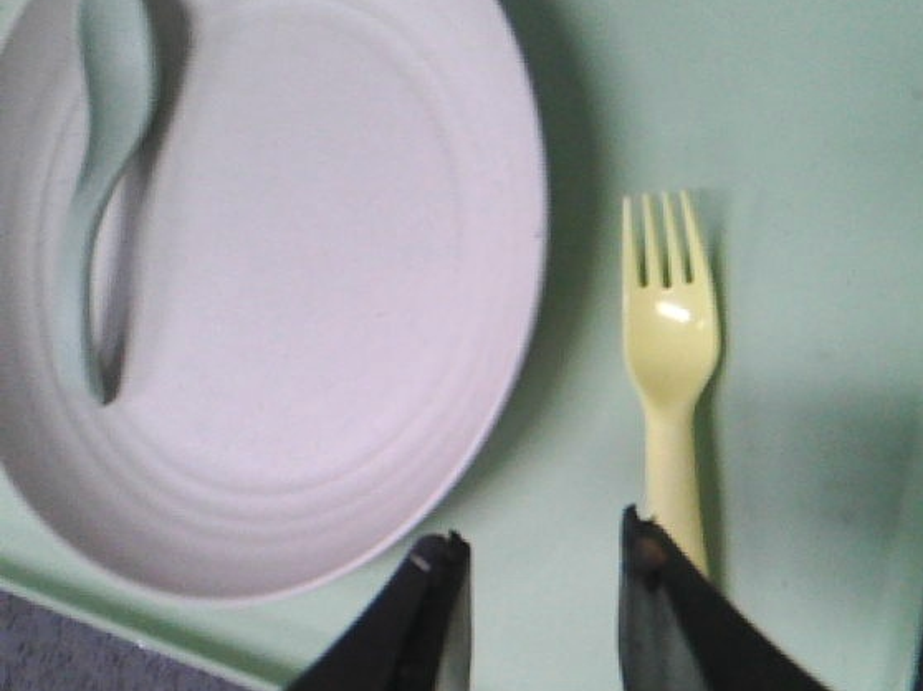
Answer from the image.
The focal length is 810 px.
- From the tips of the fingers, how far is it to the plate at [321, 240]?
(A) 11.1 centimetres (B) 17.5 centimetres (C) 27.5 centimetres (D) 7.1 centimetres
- B
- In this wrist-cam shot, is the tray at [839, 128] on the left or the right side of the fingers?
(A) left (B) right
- B
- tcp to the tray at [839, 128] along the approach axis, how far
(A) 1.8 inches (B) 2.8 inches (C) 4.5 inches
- C
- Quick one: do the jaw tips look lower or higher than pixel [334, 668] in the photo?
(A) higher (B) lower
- A
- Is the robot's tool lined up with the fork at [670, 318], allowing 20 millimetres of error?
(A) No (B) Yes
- A
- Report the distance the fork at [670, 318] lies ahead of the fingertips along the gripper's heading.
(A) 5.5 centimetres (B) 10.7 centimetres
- B
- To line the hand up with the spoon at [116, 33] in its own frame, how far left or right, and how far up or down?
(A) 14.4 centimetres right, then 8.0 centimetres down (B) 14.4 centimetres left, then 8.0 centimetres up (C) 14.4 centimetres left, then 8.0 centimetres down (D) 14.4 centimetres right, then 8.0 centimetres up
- B
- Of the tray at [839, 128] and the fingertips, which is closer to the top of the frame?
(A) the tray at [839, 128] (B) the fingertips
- A
